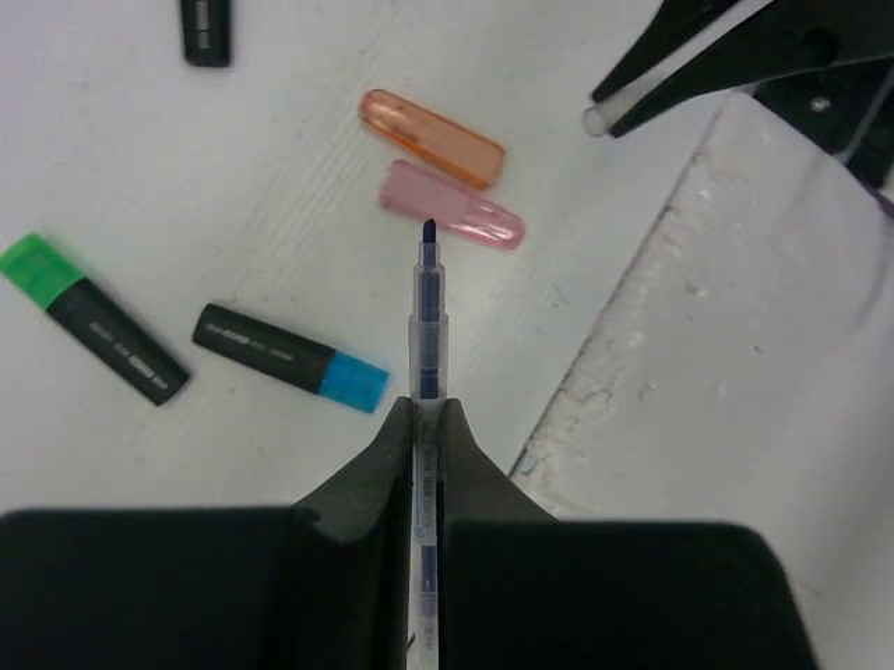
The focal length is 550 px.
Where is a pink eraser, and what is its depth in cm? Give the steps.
Location: (454, 221)
Opposite edges: (384, 181), (524, 231)
Size in the image = sqrt((524 - 384)**2 + (231 - 181)**2) = 149 px
True size ~ 8.3 cm
Depth = focal length * true size / size in the image = 550 * 8.3 / 149 = 30.6 cm
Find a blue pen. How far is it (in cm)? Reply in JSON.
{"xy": [428, 316], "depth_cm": 13.2}
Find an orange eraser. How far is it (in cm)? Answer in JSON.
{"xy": [430, 137], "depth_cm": 29.7}
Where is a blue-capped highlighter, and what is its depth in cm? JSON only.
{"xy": [287, 376], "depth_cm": 29.1}
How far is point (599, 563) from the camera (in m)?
0.04
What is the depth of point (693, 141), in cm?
33.3
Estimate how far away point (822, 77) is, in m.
0.33
